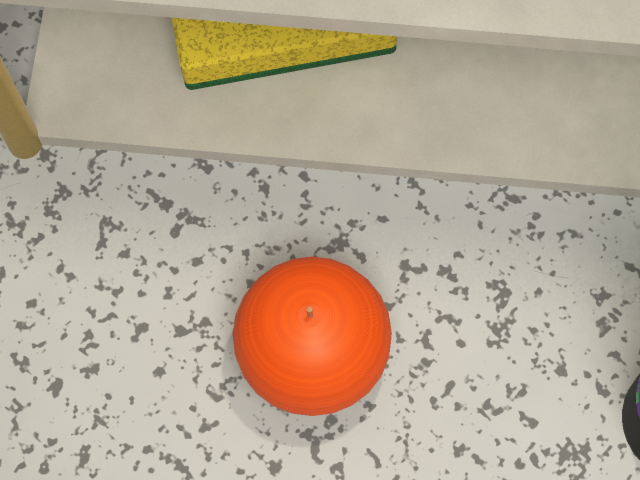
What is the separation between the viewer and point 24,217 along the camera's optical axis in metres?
0.77

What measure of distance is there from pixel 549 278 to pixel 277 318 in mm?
153

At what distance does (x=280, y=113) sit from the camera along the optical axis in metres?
0.78

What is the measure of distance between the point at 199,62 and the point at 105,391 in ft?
0.56

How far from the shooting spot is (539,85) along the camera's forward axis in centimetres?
77.8

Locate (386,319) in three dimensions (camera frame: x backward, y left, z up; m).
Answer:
(-0.702, -0.031, -0.037)

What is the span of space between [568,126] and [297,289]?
7.05 inches

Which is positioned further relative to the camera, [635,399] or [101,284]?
[101,284]

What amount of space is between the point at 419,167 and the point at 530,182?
57 mm

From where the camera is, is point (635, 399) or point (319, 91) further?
point (319, 91)

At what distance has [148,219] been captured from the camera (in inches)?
30.36

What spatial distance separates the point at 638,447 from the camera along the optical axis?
714 mm

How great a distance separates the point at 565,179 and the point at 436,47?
9.7 centimetres

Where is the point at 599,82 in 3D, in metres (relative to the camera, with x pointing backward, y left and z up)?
(-0.778, -0.144, 0.081)

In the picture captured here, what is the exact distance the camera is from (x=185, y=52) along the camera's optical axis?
758mm

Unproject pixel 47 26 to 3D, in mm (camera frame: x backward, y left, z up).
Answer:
(-796, 143, 112)

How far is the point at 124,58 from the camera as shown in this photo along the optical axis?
789mm

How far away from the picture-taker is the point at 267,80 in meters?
0.78

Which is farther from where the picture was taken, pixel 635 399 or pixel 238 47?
pixel 238 47

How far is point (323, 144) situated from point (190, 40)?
85mm

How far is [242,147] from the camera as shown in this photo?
0.77 metres
